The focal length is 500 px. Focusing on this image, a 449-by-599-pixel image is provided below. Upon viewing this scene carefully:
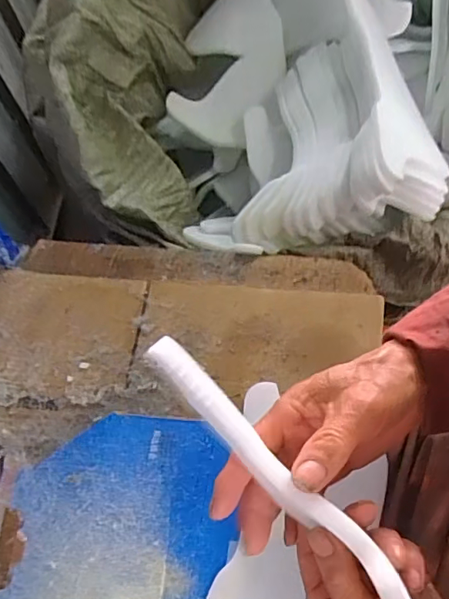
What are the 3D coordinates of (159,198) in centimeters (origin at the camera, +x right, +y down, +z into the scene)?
(-6.8, -9.5, 66.3)

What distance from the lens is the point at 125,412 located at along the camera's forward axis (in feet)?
1.566

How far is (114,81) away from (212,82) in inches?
4.80

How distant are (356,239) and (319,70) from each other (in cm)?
19.6

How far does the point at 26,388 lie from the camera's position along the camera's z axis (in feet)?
1.686

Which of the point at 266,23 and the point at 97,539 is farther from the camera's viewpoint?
the point at 266,23

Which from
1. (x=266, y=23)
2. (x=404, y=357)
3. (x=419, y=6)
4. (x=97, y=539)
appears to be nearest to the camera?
(x=404, y=357)

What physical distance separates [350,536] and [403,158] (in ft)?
1.379

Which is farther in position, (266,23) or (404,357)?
(266,23)

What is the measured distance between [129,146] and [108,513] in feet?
1.413

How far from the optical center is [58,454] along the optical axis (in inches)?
18.17

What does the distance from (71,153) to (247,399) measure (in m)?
0.341

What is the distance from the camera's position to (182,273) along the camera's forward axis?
57.3 cm

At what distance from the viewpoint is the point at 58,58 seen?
0.628 m

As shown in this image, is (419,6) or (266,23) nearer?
(266,23)

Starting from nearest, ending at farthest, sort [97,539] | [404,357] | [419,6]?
1. [404,357]
2. [97,539]
3. [419,6]

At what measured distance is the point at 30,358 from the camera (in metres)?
0.534

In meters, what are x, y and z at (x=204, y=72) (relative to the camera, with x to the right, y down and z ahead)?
(-0.015, -0.246, 0.749)

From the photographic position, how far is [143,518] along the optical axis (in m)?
0.413

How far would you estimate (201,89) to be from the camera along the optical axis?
0.743m

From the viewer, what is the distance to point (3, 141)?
89.6 centimetres

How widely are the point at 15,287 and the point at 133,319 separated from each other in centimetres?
13.4

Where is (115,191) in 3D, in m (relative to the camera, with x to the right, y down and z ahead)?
(-0.115, -0.098, 0.650)
